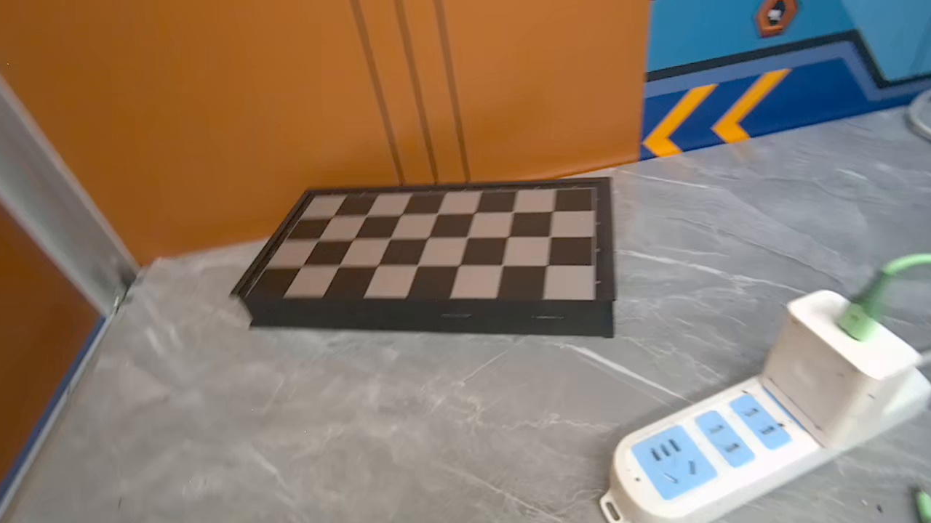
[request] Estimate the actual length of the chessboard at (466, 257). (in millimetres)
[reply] About 311 millimetres
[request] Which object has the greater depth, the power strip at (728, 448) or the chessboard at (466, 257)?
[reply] The chessboard
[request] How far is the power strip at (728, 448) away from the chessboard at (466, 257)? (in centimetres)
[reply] About 23.0 centimetres
